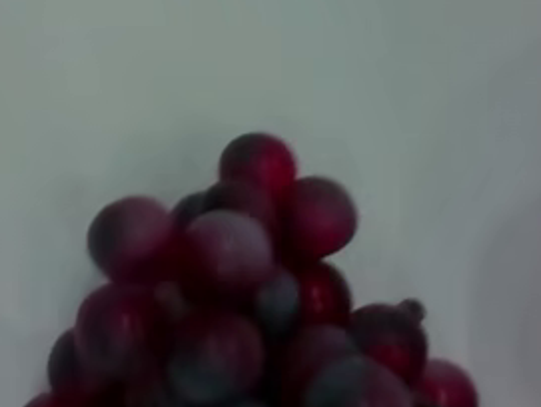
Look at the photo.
Input: how far away is the surface at (416, 290) from the grapes located at (248, 380)
A) 0.05 meters B) 0.26 meters C) 0.09 meters D) 0.15 meters
Output: C)
Input: Work out how much farther the surface at (446, 260) lies from the camera than the grapes located at (248, 380) does.
A) 0.04 meters B) 0.02 meters C) 0.16 meters D) 0.08 meters
Output: D)
Input: If I'm looking through this camera, how far away is the surface at (160, 34)?
A) 0.17 meters B) 0.32 meters
Output: B)
